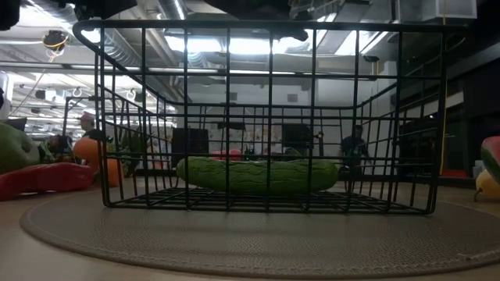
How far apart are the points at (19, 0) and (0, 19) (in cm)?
5.8
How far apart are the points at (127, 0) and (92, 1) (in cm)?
9.0
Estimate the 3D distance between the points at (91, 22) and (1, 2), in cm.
13.5
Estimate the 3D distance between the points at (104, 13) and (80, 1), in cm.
5.9
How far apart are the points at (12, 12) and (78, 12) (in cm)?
11.2
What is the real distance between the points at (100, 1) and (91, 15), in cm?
3.0
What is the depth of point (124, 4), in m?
0.516
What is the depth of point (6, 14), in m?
0.392
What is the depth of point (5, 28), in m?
0.407
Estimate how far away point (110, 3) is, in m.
0.499
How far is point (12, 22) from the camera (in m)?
0.404
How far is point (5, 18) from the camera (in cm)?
39.4
